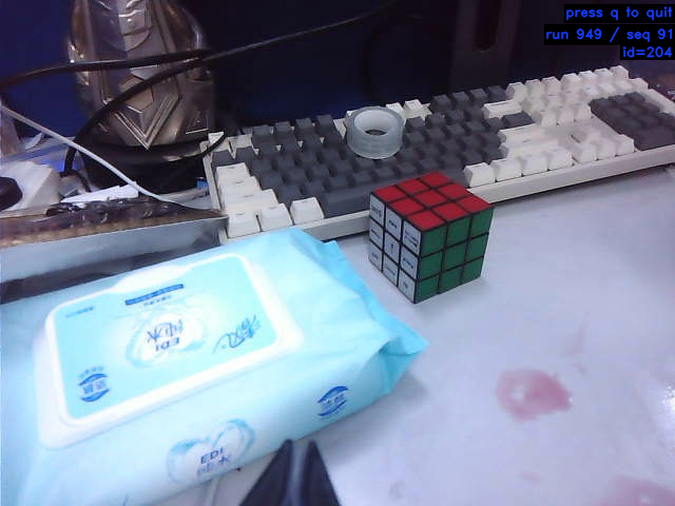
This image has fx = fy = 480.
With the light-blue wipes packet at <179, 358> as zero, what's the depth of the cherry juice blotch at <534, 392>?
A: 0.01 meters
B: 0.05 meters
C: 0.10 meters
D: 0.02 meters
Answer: B
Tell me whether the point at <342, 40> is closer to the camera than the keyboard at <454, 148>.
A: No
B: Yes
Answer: A
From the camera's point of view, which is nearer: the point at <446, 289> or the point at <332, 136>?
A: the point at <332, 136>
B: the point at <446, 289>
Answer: B
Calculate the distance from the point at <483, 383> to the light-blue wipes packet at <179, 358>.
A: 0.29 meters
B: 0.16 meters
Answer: B
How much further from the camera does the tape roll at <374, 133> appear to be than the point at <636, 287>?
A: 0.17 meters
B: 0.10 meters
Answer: B
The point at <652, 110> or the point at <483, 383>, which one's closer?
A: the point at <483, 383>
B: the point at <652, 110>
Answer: A
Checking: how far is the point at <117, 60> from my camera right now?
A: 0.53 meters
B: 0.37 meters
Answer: B
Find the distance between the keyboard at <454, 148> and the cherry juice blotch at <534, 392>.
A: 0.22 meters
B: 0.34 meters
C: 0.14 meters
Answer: A
